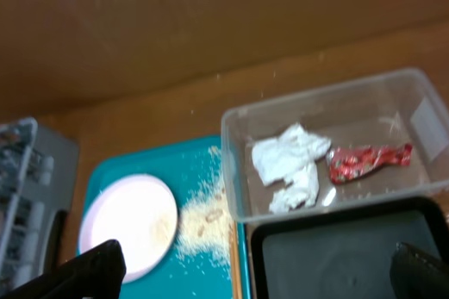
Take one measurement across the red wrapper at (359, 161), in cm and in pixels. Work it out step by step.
Real span ≈ 13.0 cm
Endpoints: (330, 167), (410, 151)
Apparent span = √((410 − 330)² + (167 − 151)²) = 82 px
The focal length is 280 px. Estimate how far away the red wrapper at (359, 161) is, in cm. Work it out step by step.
Depth = focal length × real span / apparent span = 280 × 13.0 / 82 = 44.4 cm
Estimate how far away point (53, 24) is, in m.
0.488
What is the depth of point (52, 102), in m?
0.667
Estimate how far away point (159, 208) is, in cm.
50.1
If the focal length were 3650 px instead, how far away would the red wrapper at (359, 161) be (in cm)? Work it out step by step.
Depth = focal length × real span / apparent span = 3650 × 13.0 / 82 = 578.7 cm
